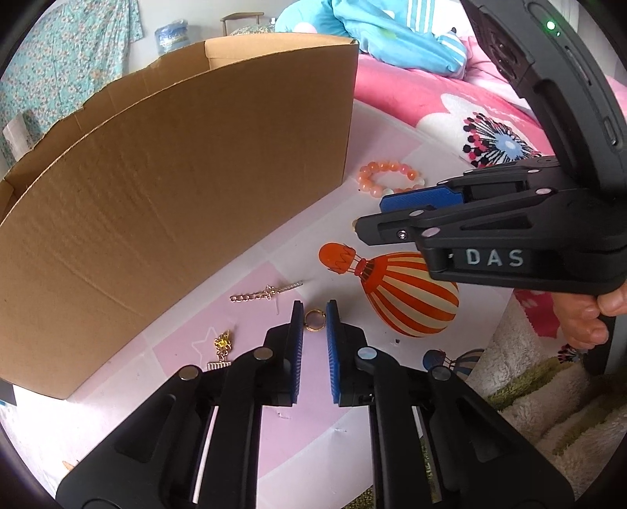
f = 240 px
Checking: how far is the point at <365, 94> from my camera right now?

~291 mm.

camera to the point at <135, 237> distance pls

~80 mm.

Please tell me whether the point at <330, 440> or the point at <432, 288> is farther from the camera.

The point at <432, 288>.

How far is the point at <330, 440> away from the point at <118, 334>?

~130 mm.

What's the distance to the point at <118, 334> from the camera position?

~100 mm.

